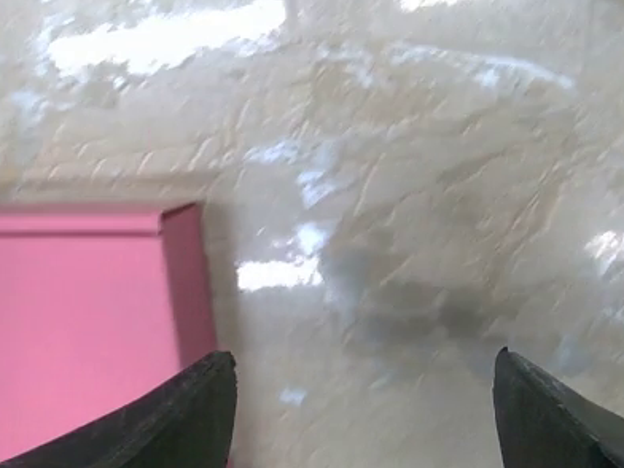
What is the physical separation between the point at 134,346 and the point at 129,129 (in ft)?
0.214

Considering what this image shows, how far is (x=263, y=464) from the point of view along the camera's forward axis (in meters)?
0.213

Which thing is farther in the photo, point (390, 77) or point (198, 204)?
point (198, 204)

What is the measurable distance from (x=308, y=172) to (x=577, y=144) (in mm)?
75

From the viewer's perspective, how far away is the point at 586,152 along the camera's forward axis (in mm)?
164

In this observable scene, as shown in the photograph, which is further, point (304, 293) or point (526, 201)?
point (304, 293)

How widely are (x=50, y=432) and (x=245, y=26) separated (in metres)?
0.139

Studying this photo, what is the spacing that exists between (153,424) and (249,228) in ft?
0.336

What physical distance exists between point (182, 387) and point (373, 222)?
0.086m

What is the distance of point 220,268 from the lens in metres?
0.200

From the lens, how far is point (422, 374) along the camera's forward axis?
19.0 centimetres

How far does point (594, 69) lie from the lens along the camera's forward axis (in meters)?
0.160

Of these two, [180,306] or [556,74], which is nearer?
[556,74]

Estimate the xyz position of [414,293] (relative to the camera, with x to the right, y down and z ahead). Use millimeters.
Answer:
(31, 18, 186)

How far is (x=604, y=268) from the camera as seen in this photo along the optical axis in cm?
16.9

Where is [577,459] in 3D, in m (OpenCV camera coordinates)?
(0.038, 0.032, 0.084)

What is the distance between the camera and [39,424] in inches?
7.94

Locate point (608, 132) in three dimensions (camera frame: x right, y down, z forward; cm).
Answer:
(7.8, -2.7, 16.2)

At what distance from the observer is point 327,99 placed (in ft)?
0.590

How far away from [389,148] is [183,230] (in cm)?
6.4

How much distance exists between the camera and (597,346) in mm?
174
